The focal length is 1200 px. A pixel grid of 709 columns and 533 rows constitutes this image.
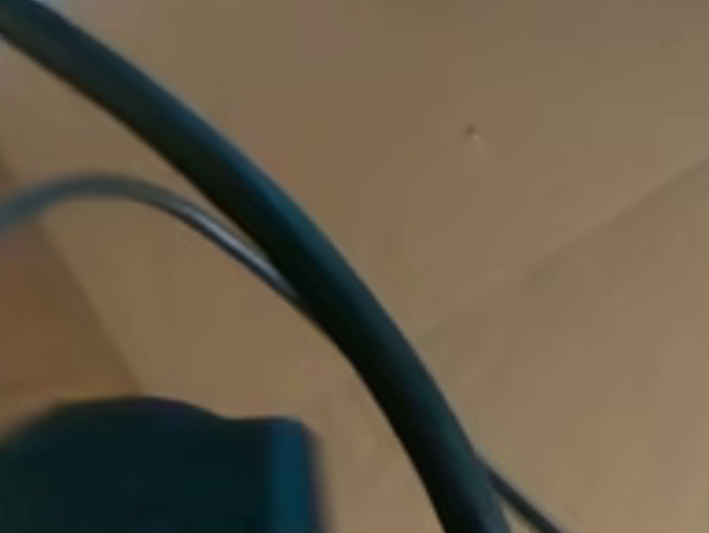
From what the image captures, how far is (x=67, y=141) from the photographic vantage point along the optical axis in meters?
1.083

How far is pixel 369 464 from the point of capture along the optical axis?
1.009 m

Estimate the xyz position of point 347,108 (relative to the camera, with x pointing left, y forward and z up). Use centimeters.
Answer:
(0.2, 100.1, 12.8)

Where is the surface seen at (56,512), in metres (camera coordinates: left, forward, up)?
(0.054, 0.230, -0.046)

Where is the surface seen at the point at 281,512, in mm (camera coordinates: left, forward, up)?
(13, 229, -47)

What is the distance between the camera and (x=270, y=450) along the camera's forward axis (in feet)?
0.796

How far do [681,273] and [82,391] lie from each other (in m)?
0.480

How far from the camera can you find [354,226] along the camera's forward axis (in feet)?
3.294

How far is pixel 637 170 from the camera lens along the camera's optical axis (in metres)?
0.928

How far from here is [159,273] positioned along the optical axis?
1060mm

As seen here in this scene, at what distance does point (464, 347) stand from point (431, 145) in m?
0.167

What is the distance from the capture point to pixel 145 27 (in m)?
1.053

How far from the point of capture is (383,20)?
98.8 cm

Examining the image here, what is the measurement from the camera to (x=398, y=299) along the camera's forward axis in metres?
0.995

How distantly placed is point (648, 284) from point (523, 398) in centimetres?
13.8
